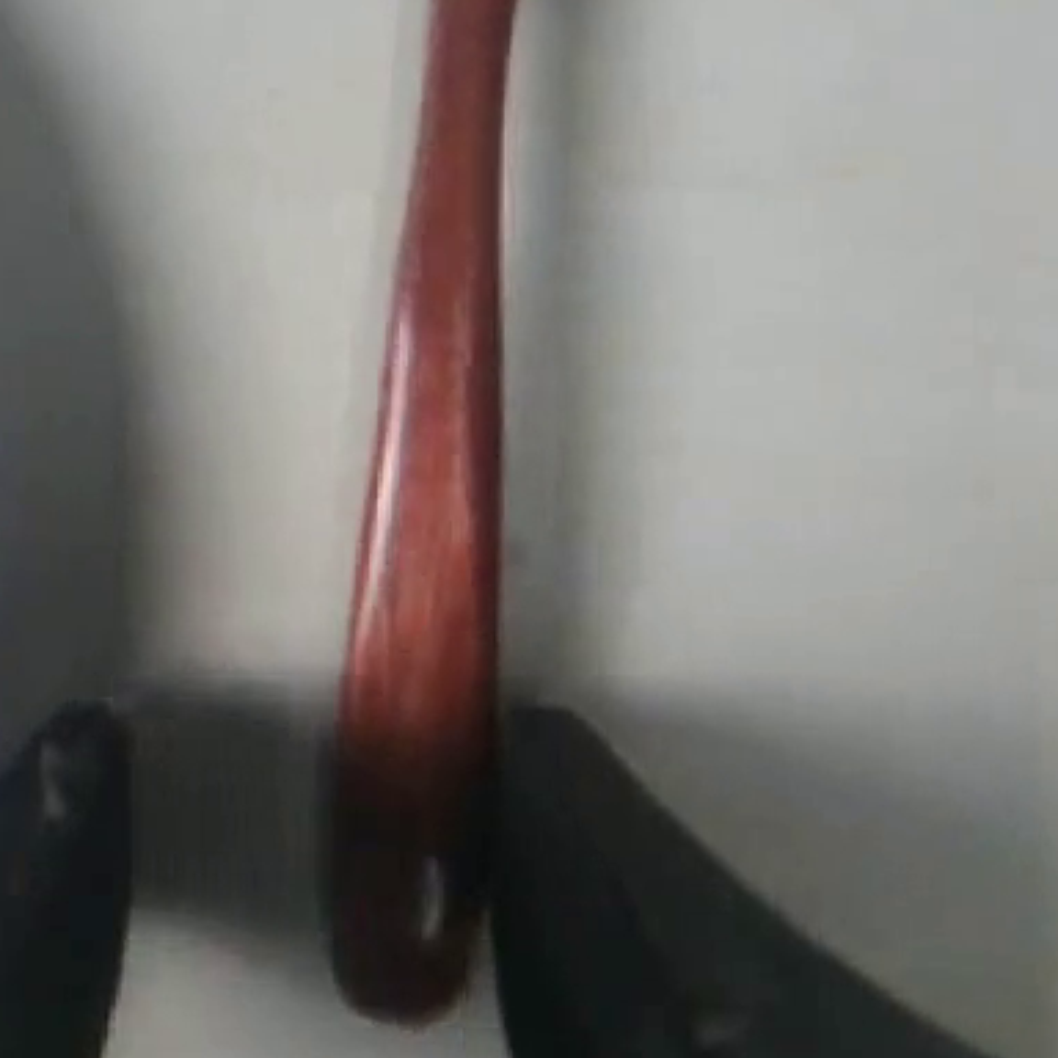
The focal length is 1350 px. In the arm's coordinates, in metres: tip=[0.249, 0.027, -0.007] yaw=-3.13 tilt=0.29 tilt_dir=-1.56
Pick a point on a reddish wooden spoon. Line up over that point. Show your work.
Reddish wooden spoon: pixel (422, 662)
Spot straight below the gripper: (323, 796)
Offset right in the picture ≈ 0.008 m
Offset up in the picture ≈ 0.013 m
Picture right, in the arm's axes = (cos(yaw), sin(yaw)) = (cos(-3.13), sin(-3.13)) = (-1.000, -0.012)
Picture up, in the arm's axes = (-sin(yaw), cos(yaw)) = (0.012, -1.000)
Move = offset right × picture right + offset up × picture up = 0.008 × (-1.000, -0.012) + 0.013 × (0.012, -1.000) = (-0.008, -0.013) m
New position = tip + move = (0.249, 0.027) + (-0.008, -0.013) = (0.241, 0.014) m
Distance to move = √((-0.008)² + (-0.013)²) = 0.015 m
Lined up already (within 0.02 m)? 0.015 < 0.02, so yes
